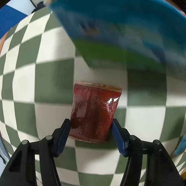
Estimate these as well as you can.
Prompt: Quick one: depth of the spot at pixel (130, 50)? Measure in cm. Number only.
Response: 6.5

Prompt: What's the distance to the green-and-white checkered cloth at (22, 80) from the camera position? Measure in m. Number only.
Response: 0.142

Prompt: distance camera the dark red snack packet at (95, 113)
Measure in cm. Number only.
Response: 10.2

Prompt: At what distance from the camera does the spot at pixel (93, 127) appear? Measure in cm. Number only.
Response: 10.1

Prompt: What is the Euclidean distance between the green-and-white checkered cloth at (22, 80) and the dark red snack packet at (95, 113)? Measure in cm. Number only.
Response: 16.8

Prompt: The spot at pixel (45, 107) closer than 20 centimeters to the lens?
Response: Yep.

